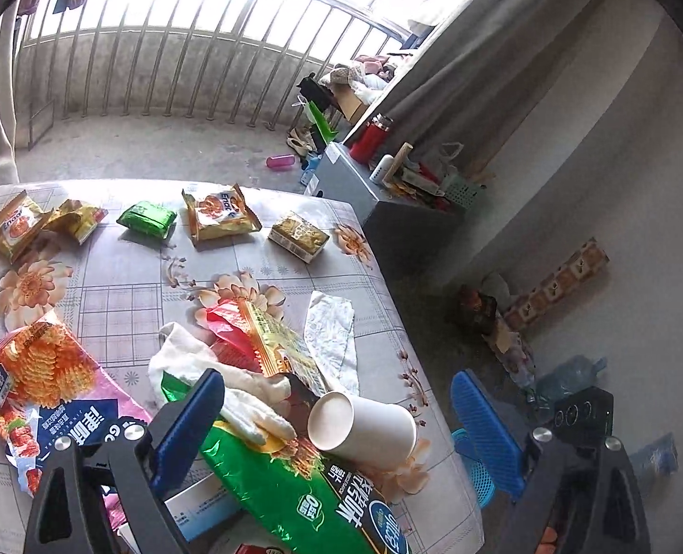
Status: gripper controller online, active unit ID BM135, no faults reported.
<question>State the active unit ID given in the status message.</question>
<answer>BM135</answer>
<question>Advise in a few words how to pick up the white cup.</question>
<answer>Grip its sides gently without crushing it.</answer>
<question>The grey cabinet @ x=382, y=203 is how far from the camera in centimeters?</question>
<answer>87.0 cm</answer>
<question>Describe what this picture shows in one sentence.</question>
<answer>A gripper with blue pads reaches over a flower-patterned table cluttered with snack packets, a white cup and a glove, with a railed balcony behind it.</answer>
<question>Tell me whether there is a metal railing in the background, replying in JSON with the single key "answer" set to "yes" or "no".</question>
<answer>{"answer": "yes"}</answer>
